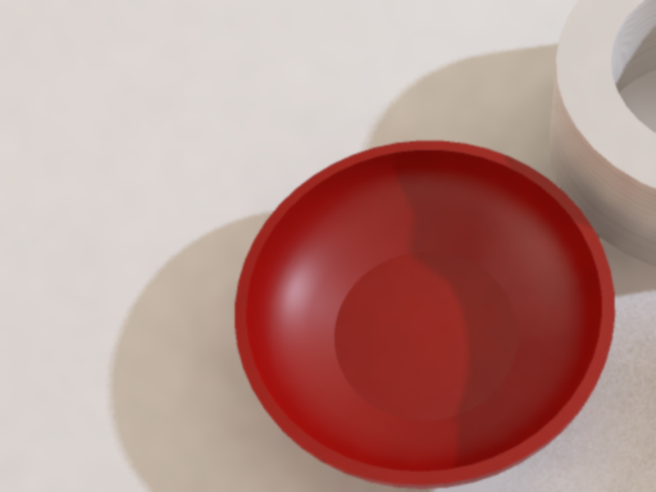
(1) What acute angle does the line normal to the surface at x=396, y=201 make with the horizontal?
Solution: 49°.
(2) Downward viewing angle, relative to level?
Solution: 60°.
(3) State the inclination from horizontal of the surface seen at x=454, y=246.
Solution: 25°.
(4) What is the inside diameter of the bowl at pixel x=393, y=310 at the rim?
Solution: 116 millimetres.
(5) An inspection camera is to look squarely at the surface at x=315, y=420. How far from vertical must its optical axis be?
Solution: 43°.
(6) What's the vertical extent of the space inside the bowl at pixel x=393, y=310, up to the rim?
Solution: 29 millimetres.
